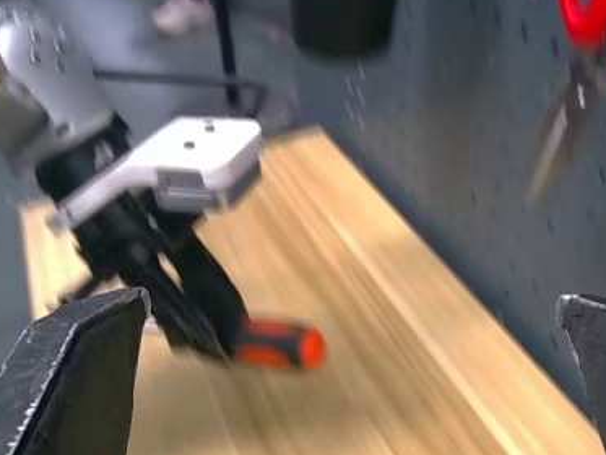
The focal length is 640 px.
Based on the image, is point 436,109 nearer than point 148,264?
No

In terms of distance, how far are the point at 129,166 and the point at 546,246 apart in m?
0.229

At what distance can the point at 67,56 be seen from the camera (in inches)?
12.83

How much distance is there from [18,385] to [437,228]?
0.417 m

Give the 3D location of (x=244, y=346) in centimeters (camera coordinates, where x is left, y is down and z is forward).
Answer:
(3.2, 6.6, 35.4)

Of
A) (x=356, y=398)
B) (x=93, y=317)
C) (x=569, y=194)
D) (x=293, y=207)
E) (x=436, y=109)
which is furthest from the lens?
(x=293, y=207)

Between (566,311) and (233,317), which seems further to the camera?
(233,317)

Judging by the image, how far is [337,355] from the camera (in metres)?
0.405

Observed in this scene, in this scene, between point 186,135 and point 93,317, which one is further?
point 186,135

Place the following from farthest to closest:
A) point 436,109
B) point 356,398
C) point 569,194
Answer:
point 436,109 → point 356,398 → point 569,194

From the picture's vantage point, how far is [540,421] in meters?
0.357

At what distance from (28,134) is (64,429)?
0.270 meters

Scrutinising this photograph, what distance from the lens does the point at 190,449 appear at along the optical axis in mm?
354

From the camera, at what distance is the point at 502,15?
1.120 ft

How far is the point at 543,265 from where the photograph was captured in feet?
1.197

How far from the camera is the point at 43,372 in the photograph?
0.070m

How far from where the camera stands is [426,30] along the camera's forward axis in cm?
41.5

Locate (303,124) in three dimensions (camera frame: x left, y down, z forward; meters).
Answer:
(-0.001, -0.110, 0.687)

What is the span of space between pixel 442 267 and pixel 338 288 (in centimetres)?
7.7

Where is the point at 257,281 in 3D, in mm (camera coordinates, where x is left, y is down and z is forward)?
(32, 39, 464)

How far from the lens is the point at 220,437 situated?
0.360m

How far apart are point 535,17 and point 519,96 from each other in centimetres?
4.3

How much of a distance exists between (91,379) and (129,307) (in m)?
0.019
